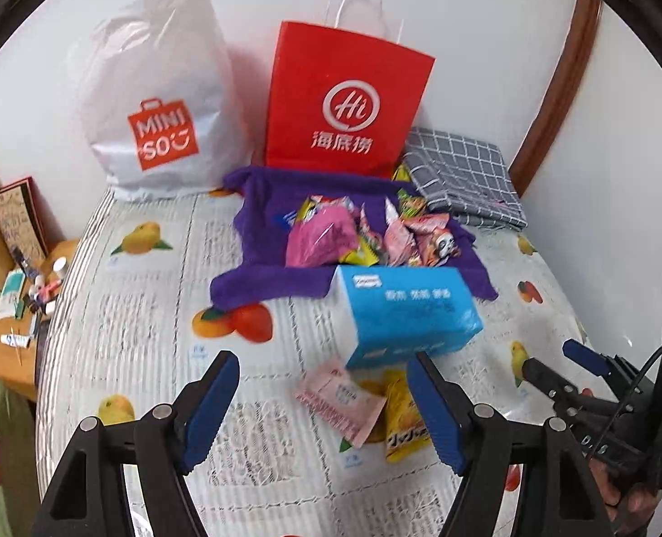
(1) In terms of distance from the camera, by what margin does the folded grey checked fabric seen at (x=460, y=181) exceed the blue tissue box seen at (x=406, y=312)?
Solution: about 25.0cm
(2) From where this photo was taken, how far away is the yellow packet seen at (x=403, y=425)?
Solution: about 20.5cm
(3) What's the range from the camera to the white plastic bag seen at (x=157, y=104)?
Solution: about 25.3cm
